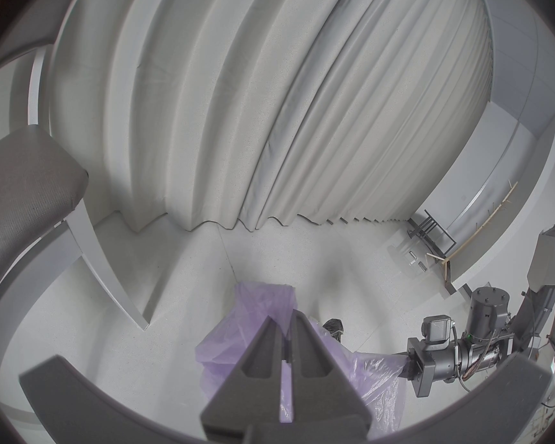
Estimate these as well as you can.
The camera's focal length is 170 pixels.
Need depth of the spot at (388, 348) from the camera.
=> 0.564 m
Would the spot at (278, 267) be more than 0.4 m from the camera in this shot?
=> yes
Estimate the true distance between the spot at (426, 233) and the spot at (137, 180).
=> 3.569 m
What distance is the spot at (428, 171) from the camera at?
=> 1.443 m
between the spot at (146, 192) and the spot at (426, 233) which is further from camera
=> the spot at (426, 233)
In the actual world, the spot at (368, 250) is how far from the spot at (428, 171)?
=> 1.332 m
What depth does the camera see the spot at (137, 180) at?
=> 0.408 m
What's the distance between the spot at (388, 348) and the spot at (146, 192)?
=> 1.188 m
